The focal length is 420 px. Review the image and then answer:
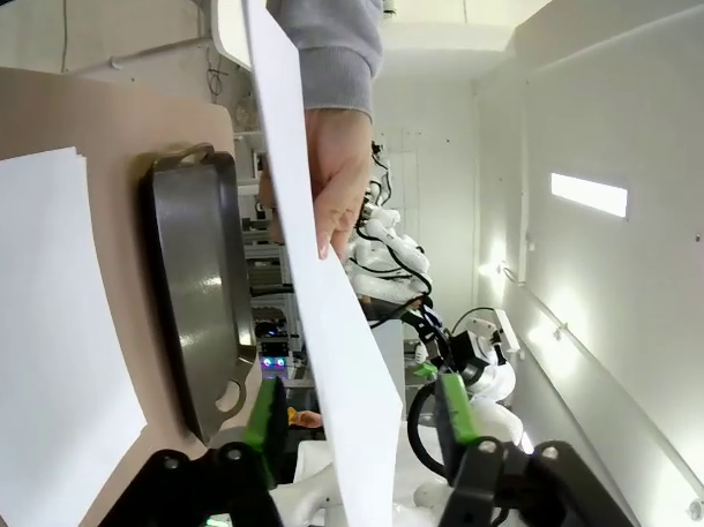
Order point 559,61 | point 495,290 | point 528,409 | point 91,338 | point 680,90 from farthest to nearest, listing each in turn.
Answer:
point 495,290
point 528,409
point 559,61
point 680,90
point 91,338

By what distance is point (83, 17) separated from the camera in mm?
1267

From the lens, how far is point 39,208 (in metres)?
0.261

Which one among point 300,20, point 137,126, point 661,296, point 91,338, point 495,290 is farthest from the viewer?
point 495,290

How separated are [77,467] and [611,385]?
114.00 inches

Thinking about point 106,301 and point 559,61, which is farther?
point 559,61

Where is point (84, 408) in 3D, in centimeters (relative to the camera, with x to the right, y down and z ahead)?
(-23.8, 13.0, 30.2)

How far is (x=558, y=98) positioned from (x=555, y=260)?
1.299 metres

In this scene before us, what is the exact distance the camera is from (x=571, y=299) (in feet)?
9.449

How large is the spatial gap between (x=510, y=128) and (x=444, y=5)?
5.092 ft

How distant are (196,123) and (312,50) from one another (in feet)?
1.277

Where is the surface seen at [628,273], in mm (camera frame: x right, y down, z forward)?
(1671, 62, 2133)

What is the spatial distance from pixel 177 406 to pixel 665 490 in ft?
8.151

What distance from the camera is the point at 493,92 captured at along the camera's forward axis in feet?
13.516

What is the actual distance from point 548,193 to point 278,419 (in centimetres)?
352.3

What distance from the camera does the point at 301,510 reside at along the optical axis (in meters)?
0.716

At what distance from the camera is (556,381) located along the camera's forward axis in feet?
10.200

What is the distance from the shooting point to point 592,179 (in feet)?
8.106

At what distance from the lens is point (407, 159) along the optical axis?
15.789 feet

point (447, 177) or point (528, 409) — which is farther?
point (447, 177)

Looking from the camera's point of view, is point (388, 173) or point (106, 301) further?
point (388, 173)

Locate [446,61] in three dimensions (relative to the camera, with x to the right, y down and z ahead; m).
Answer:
(1.004, -2.153, 4.010)

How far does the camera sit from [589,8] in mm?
2072
